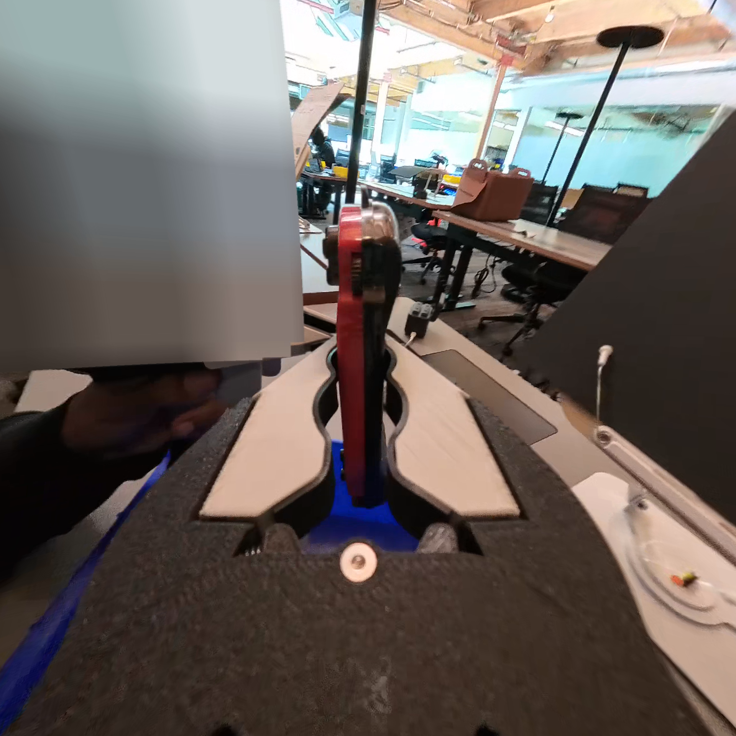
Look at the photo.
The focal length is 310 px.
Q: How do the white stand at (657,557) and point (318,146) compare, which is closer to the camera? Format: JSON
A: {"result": "white stand at (657,557)"}
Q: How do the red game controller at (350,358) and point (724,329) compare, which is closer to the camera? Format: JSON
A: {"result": "red game controller at (350,358)"}
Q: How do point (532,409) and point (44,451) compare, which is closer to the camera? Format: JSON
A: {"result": "point (44,451)"}
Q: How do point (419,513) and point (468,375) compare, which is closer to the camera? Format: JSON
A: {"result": "point (419,513)"}
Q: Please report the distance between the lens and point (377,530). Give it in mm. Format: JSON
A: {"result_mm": 324}
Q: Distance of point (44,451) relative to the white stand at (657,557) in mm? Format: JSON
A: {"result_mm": 558}
